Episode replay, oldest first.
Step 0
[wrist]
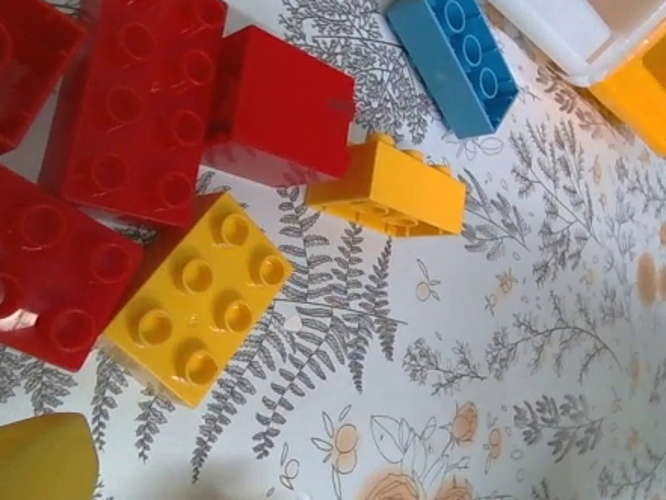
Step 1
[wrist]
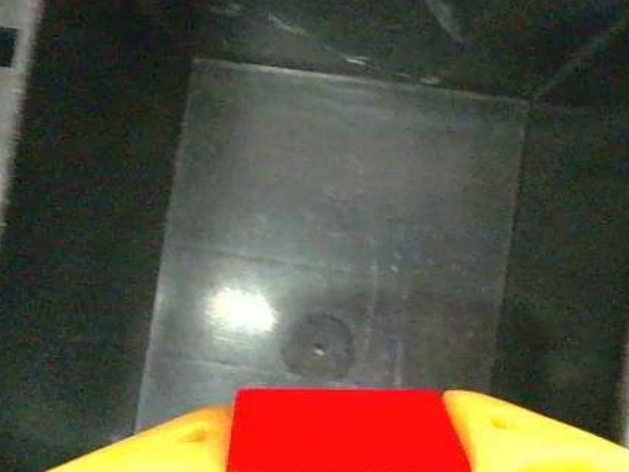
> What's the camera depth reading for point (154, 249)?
Around 16.1 cm
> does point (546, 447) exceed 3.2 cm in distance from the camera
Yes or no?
Yes
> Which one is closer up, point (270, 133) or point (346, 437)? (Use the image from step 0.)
Point (270, 133)
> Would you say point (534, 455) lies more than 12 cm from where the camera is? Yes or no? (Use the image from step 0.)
Yes
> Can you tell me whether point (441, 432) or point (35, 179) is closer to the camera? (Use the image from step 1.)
Point (441, 432)
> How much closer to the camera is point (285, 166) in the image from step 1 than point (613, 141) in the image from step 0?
21.5 cm
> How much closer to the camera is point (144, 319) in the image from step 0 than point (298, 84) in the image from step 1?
2.5 cm
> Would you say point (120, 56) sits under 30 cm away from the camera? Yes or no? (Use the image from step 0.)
Yes
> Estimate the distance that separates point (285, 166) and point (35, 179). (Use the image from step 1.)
Around 7.7 cm
